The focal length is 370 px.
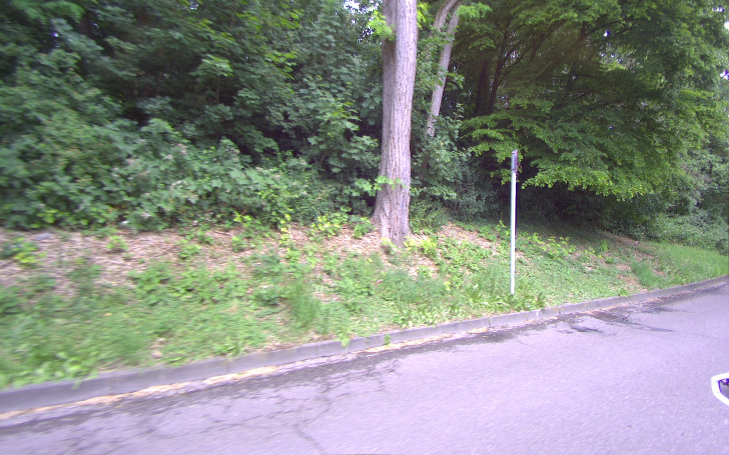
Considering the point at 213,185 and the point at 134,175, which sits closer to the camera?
the point at 134,175

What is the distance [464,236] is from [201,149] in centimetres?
627

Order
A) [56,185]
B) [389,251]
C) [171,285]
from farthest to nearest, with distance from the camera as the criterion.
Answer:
[389,251] → [56,185] → [171,285]

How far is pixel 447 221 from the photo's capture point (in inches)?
426

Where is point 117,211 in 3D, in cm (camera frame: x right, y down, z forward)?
(-397, -29, 592)

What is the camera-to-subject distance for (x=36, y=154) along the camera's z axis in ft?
19.1

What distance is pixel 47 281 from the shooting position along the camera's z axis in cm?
440

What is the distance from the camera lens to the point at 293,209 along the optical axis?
7.42m

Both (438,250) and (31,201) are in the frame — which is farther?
(438,250)

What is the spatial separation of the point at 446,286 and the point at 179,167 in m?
5.17

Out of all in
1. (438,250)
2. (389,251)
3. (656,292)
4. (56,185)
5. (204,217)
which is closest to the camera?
(56,185)

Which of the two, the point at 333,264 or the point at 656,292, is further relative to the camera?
the point at 656,292

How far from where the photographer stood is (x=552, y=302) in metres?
7.18

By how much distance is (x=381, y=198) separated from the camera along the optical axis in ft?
24.8

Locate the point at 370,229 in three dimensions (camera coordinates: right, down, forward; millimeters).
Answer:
(65, -13, 7613)

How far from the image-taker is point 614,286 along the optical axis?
28.4ft

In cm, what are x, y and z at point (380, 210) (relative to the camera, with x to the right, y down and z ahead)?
(28, -39, 767)

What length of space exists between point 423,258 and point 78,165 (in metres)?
5.97

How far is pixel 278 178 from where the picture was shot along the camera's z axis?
7205 millimetres

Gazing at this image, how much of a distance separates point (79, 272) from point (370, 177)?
563 centimetres

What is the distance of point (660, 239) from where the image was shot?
18142 mm

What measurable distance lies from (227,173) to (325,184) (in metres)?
2.12

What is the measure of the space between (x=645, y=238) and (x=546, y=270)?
1224 centimetres
